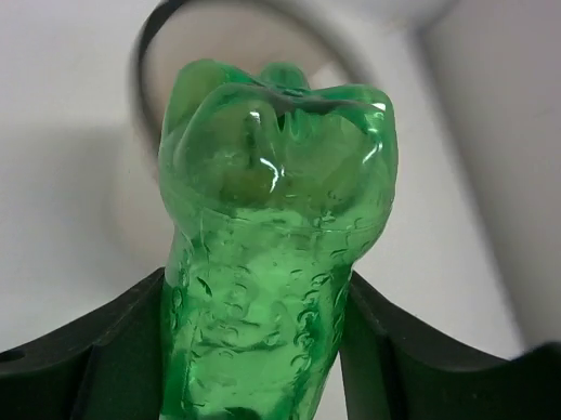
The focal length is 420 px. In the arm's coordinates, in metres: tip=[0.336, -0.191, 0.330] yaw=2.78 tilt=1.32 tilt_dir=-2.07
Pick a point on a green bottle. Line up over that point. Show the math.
Green bottle: pixel (274, 290)
Going straight down, the gripper lands at: (114, 363)
Offset right in the picture ~ -0.014 m, ignoring height (the point only appears right of the landing spot because of the viewpoint)
Offset up in the picture ~ -0.016 m, ignoring height (the point only appears above the landing spot because of the viewpoint)
Picture right, in the arm's axes = (cos(yaw), sin(yaw)) = (cos(2.78), sin(2.78)) = (-0.935, 0.354)
Picture up, in the arm's axes = (-sin(yaw), cos(yaw)) = (-0.354, -0.935)
Move = offset right * picture right + offset up * picture up = -0.014 * (-0.935, 0.354) + (-0.016) * (-0.354, -0.935) = (0.019, 0.010) m
Target = tip + move = (0.336, -0.191) + (0.019, 0.010) = (0.355, -0.181) m
Distance to move = sqrt(0.019**2 + 0.010**2) = 0.021 m
Lined up to begin with (within 0.02 m)? 0.021 >= 0.02, so no
